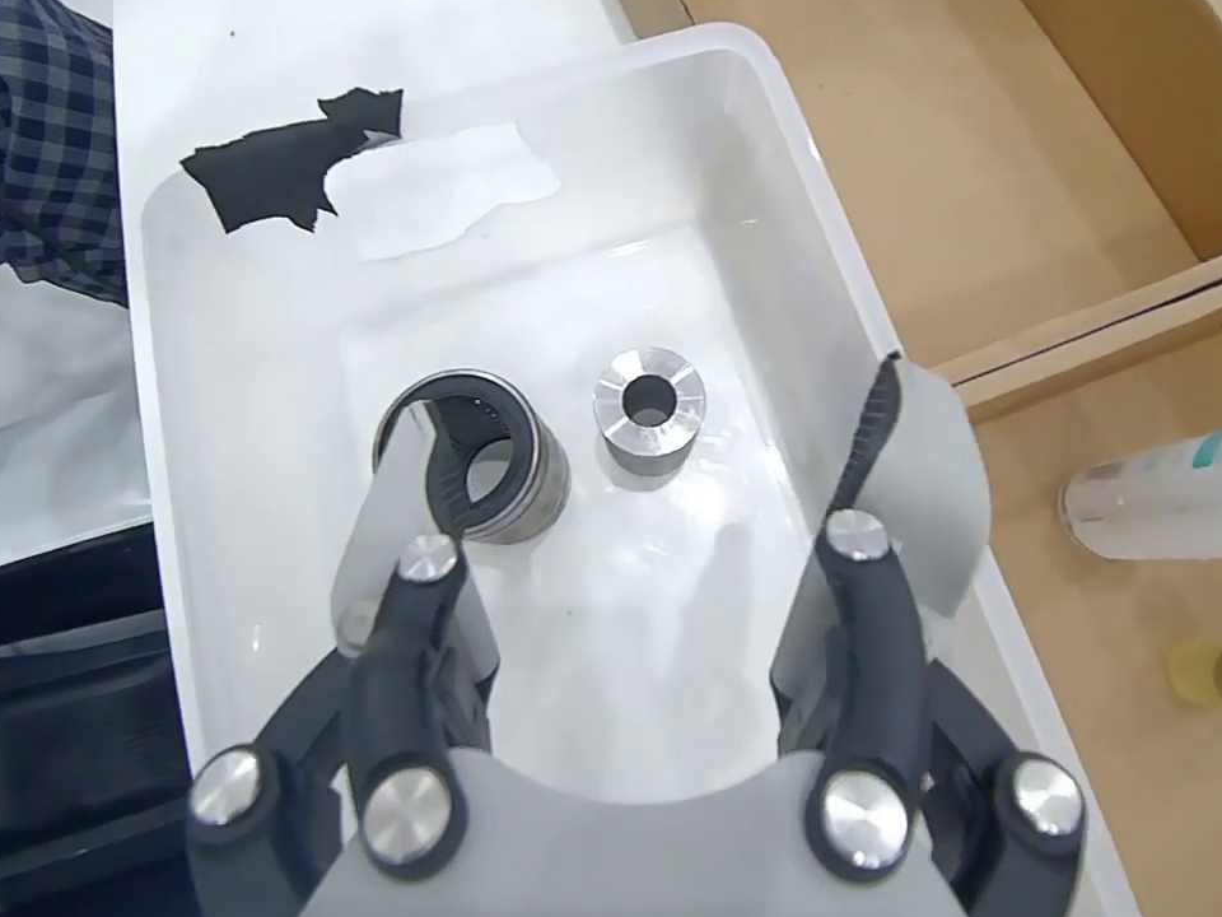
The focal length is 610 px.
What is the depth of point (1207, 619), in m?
0.226
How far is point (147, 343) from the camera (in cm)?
16.8
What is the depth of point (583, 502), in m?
0.249
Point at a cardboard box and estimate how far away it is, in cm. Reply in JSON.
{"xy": [1204, 796], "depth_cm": 20.8}
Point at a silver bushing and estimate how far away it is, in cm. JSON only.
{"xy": [647, 437], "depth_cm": 20.2}
